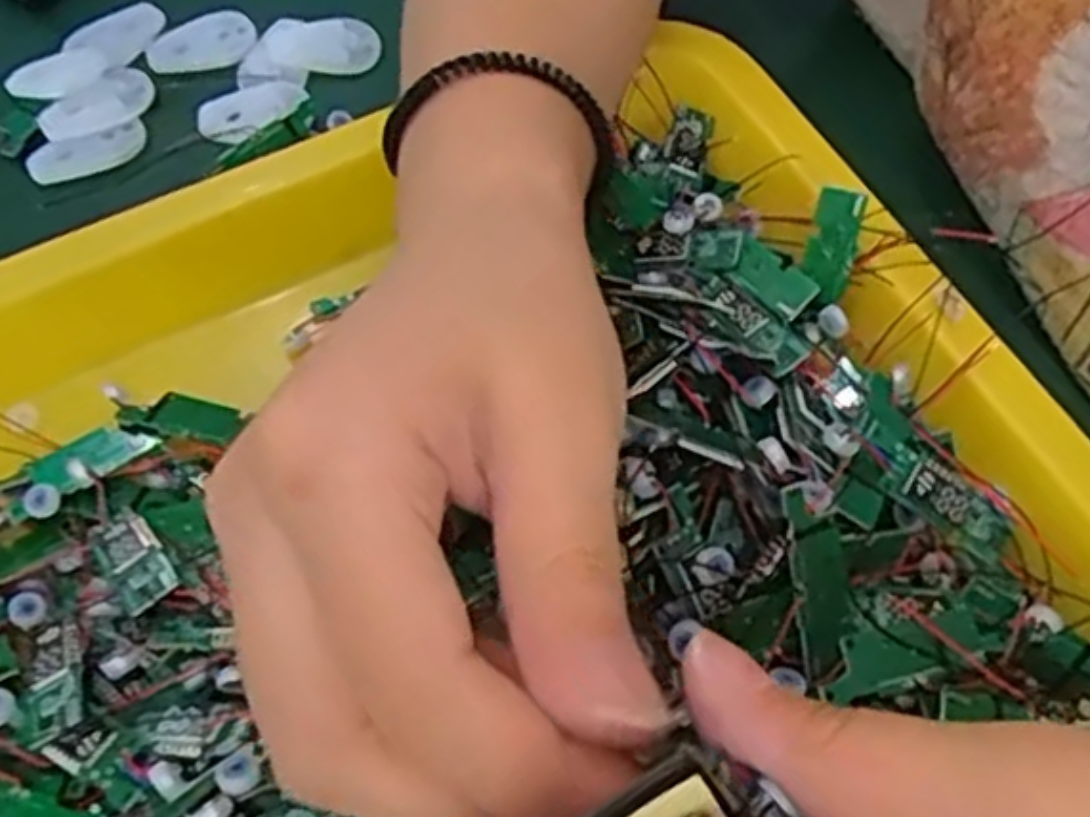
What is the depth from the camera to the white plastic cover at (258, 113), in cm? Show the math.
Edges: (200, 136), (304, 88)
Real span parallel to the image plane ≈ 3.7 cm
Span in pixels = √((304 − 200)² + (136 − 88)²) = 115 px
Focal length ≈ 1110 px
Depth = focal length × real span ÷ span in pixels = 1110 × 3.7 ÷ 115 = 35.7 cm
